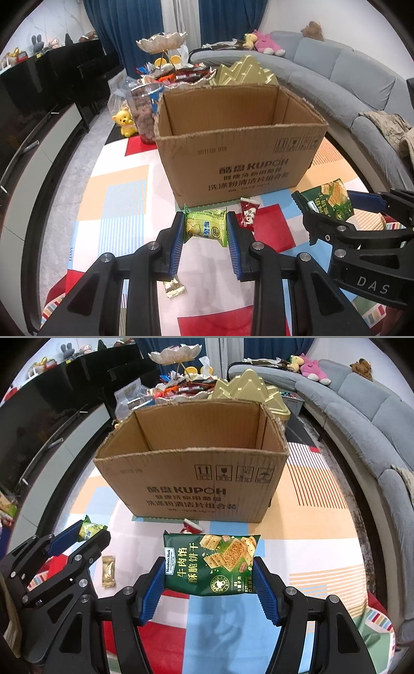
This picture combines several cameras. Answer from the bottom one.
**Is the separation between the open cardboard box near (192, 483) and the camera under 100 millimetres? True or false?**
False

**Which one is more distant from the lens: the surface at (98, 488) or the dark-green cracker bag near (211, 565)?**
The surface at (98, 488)

**Roughly how far is the surface at (98, 488) from the open cardboard box near (192, 483) in the actual scene, in mm?**
326 millimetres

**i need the depth for the surface at (187, 525)
Use mm.**
259 millimetres

